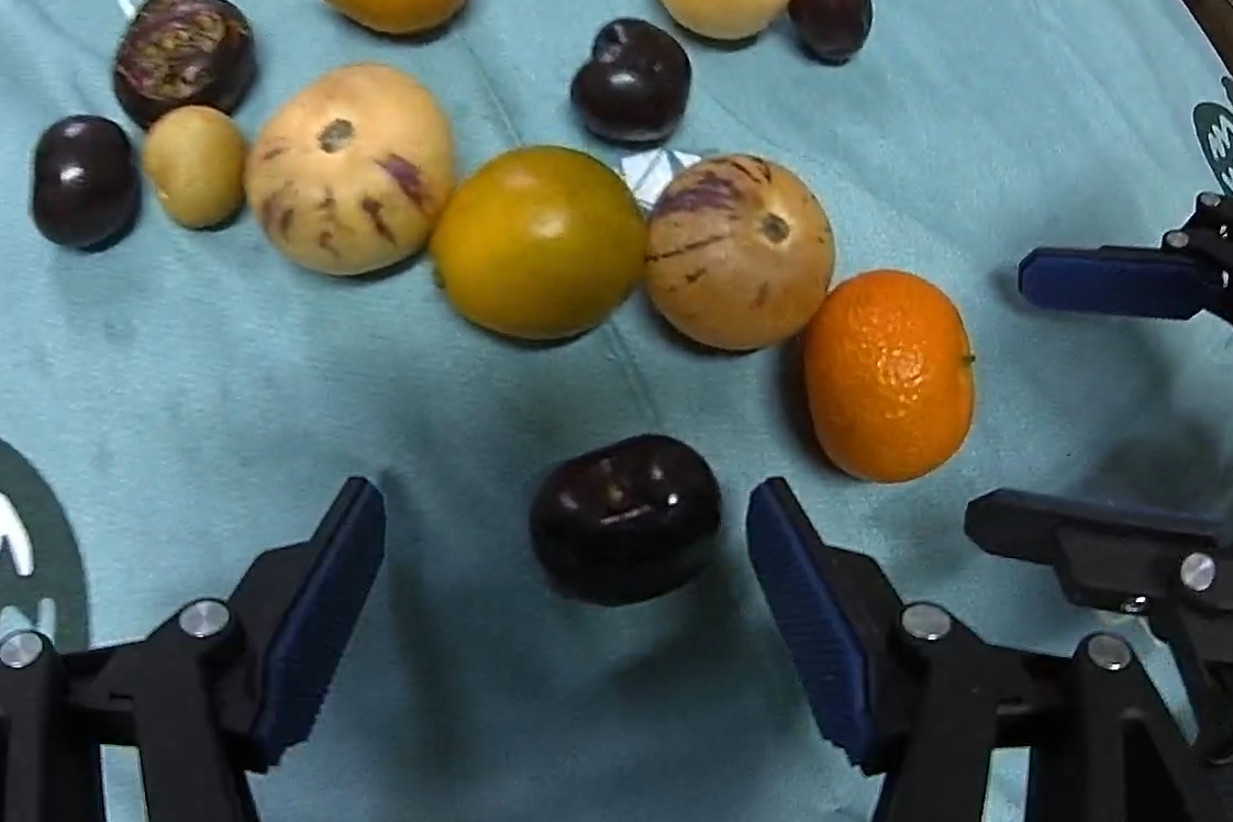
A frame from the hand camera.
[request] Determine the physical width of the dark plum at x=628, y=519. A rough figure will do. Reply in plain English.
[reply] About 4cm across.
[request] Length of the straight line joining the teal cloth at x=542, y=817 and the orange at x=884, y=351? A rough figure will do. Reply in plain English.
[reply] Roughly 12cm in a straight line.
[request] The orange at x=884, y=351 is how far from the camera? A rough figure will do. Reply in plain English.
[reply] It's 12cm away.
